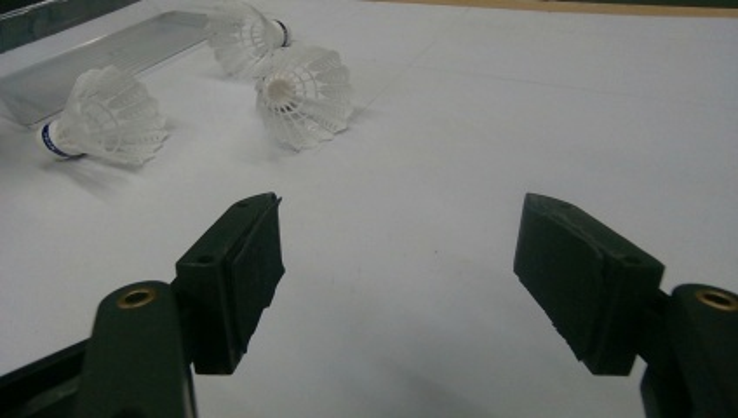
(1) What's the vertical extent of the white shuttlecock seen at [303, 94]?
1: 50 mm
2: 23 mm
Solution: 1: 50 mm
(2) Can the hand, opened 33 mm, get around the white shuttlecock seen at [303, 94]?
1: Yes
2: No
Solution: 2: No
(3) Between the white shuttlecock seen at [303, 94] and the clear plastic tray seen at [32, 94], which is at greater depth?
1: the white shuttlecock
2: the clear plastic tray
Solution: 2: the clear plastic tray
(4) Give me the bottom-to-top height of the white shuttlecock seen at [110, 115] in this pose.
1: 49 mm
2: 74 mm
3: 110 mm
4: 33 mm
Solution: 1: 49 mm
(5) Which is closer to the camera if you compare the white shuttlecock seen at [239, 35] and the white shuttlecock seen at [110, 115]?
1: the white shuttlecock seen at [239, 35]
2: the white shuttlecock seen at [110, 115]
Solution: 2: the white shuttlecock seen at [110, 115]
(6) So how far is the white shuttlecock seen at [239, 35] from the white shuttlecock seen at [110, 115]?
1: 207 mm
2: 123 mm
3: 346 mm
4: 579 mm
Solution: 2: 123 mm
